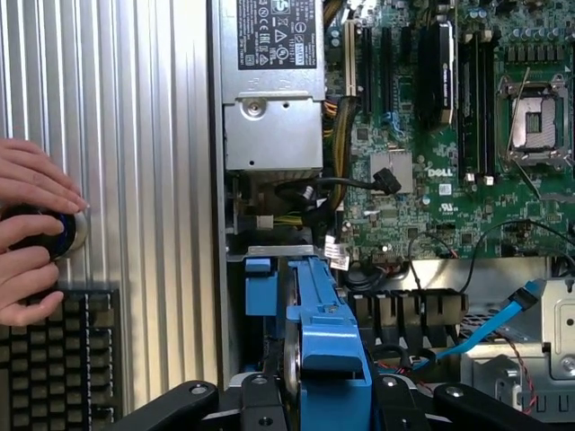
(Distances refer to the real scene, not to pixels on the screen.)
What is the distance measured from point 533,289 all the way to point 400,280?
12.5cm

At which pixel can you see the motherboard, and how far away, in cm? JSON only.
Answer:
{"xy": [450, 135], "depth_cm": 37.7}

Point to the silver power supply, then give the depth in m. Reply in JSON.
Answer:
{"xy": [271, 81], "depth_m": 0.227}

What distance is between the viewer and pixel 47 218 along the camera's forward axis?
13.69 inches

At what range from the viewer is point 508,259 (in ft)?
1.289

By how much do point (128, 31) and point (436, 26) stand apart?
0.324m

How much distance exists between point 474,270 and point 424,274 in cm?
5.6

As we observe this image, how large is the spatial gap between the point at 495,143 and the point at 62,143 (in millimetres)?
476

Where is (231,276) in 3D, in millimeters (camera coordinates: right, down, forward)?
(-39, 40, 251)

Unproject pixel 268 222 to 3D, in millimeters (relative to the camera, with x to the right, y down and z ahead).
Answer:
(-15, 2, 293)

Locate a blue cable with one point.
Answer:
[499,315]

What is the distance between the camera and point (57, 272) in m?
0.346

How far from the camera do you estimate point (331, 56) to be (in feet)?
1.206

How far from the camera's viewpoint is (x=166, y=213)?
39.8 centimetres

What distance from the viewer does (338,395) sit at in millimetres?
94

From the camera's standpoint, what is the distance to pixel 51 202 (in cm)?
35.3

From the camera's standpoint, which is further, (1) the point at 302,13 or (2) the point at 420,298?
(2) the point at 420,298

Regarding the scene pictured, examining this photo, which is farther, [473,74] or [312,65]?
[473,74]

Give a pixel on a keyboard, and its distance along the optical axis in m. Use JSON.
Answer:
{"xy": [53, 358], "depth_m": 0.366}

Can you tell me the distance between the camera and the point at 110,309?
0.377 metres
